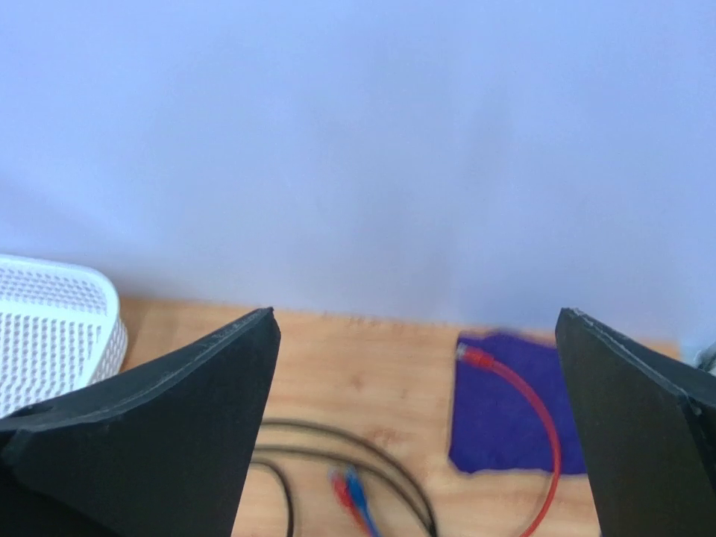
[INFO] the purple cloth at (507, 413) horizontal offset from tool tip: right: 0.10 m
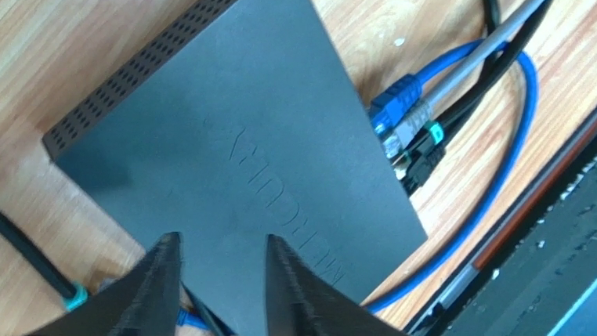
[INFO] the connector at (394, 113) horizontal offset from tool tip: right: 0.07 m
